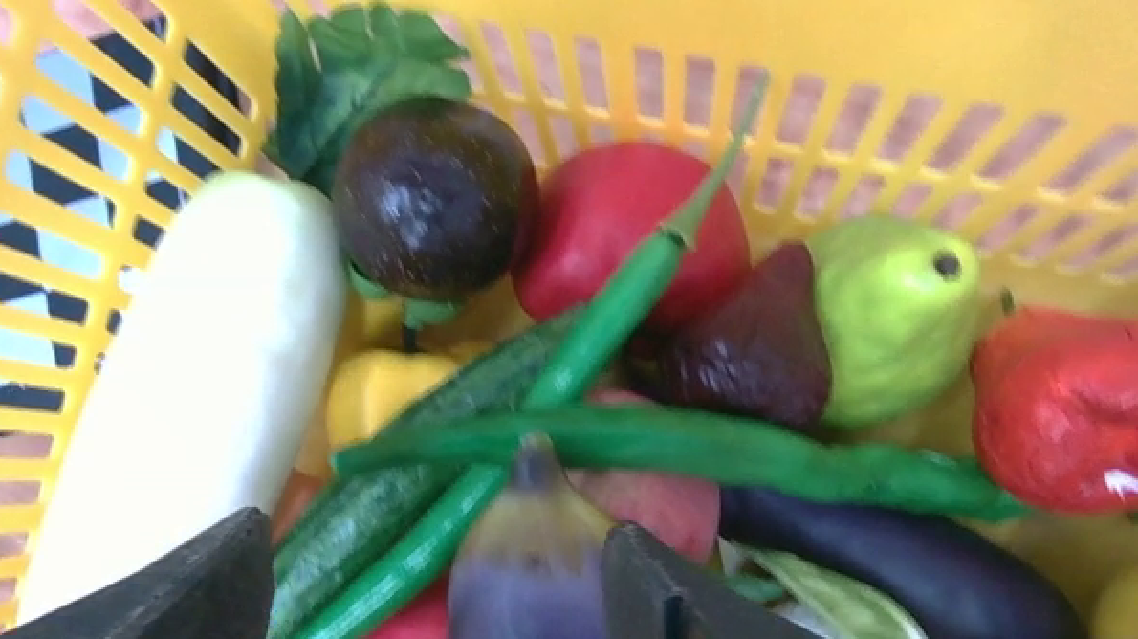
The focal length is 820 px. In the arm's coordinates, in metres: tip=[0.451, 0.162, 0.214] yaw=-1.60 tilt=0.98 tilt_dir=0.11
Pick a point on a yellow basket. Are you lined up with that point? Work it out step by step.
Yellow basket: pixel (1047, 111)
Where the gripper would land if lowered vertically: (494, 523)
Gap right in the picture ≈ 0.139 m
Gap up in the picture ≈ 0.102 m
Picture right, in the arm's axes = (cos(yaw), sin(yaw)) = (cos(-1.60), sin(-1.60)) = (-0.029, -1.000)
Picture up, in the arm's axes = (-sin(yaw), cos(yaw)) = (1.000, -0.029)
Move = gap right × picture right + gap up × picture up = 0.139 × (-0.029, -1.000) + 0.102 × (1.000, -0.029) = (0.098, -0.142) m
Goal = tip + move = (0.451, 0.162) + (0.098, -0.142) = (0.549, 0.020) m
Length of the move = √(0.098² + (-0.142)²) = 0.173 m
Lined up (within 0.02 m)? 0.173 ≥ 0.02, so no
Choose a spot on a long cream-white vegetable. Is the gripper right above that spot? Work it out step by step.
Long cream-white vegetable: pixel (209, 387)
Where the gripper would land if lowered vertically: (494, 523)
Gap right in the picture ≈ -0.083 m
Gap up in the picture ≈ 0.039 m
Picture right, in the arm's axes = (cos(yaw), sin(yaw)) = (cos(-1.60), sin(-1.60)) = (-0.029, -1.000)
Picture up, in the arm's axes = (-sin(yaw), cos(yaw)) = (1.000, -0.029)
Move = gap right × picture right + gap up × picture up = -0.083 × (-0.029, -1.000) + 0.039 × (1.000, -0.029) = (0.041, 0.082) m
Goal = tip + move = (0.451, 0.162) + (0.041, 0.082) = (0.492, 0.244) m
Length of the move = √(0.041² + 0.082²) = 0.092 m
Lined up (within 0.02 m)? 0.092 ≥ 0.02, so no
